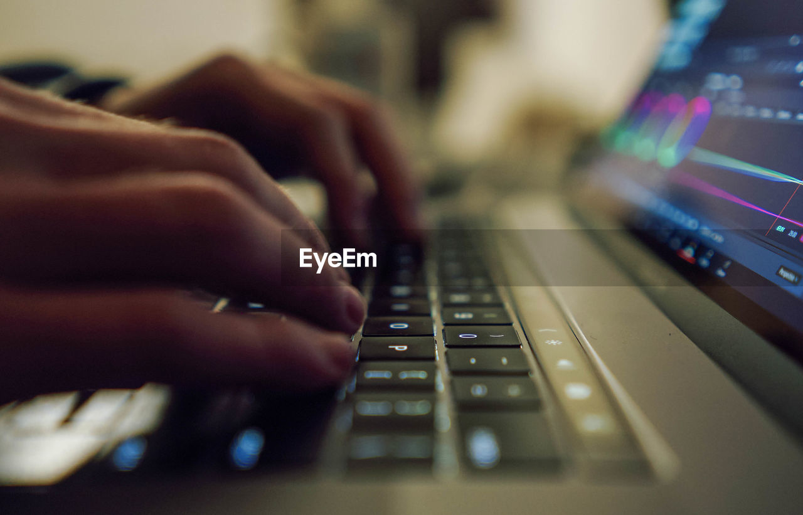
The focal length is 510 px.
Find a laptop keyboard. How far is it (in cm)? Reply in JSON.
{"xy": [438, 387], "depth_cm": 18.9}
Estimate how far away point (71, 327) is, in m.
0.163
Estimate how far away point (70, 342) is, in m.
0.164
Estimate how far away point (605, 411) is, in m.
0.176
